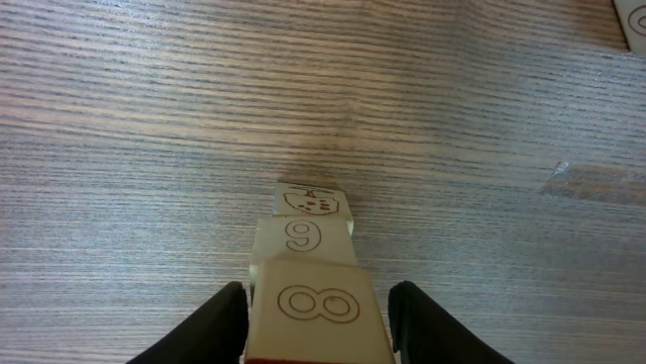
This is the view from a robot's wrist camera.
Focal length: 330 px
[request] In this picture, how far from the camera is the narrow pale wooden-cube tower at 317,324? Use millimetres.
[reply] 70 mm
